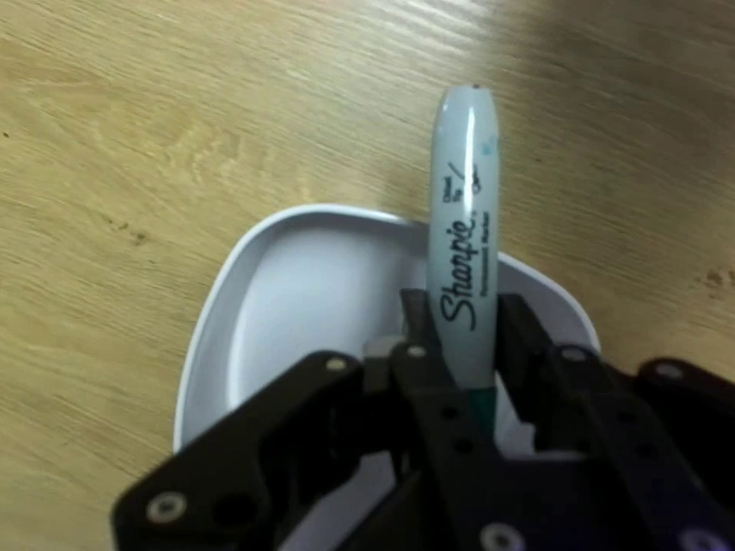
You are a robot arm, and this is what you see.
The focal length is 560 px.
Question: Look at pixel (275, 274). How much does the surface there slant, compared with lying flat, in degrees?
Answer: 49

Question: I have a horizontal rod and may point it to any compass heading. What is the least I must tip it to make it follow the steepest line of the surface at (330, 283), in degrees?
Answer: 3

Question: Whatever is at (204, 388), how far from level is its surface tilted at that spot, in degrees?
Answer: 78

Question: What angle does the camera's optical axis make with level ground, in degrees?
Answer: 76

